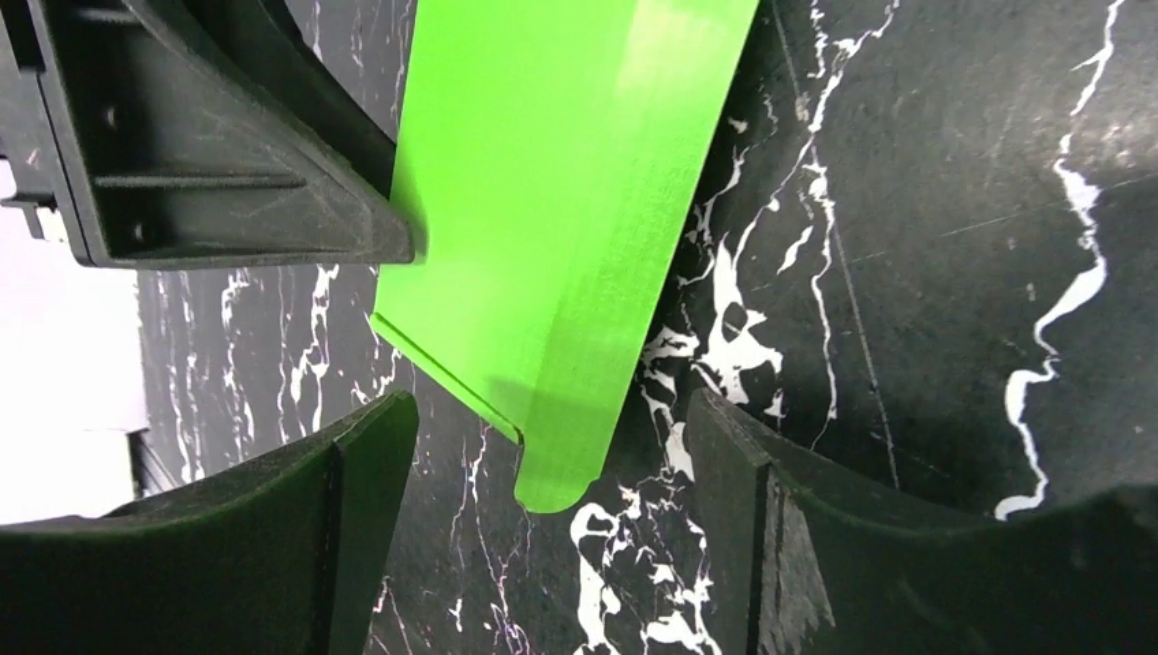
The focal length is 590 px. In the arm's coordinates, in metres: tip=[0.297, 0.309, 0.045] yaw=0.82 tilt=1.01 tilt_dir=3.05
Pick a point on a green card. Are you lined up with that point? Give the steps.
Green card: pixel (564, 92)
Going straight down, the gripper lands at: (557, 401)
Offset right in the image ≈ 0.004 m
Offset up in the image ≈ 0.075 m
Image right, in the arm's axes = (cos(yaw), sin(yaw)) = (cos(0.82), sin(0.82)) = (0.682, 0.731)
Image up, in the arm's axes = (-sin(yaw), cos(yaw)) = (-0.731, 0.682)
Move = offset right × image right + offset up × image up = 0.004 × (0.682, 0.731) + 0.075 × (-0.731, 0.682) = (-0.052, 0.054) m
Target = tip + move = (0.297, 0.309) + (-0.052, 0.054) = (0.245, 0.363) m
Distance to move = √((-0.052)² + 0.054²) = 0.075 m
Lined up (within 0.02 m)? 0.075 ≥ 0.02, so no
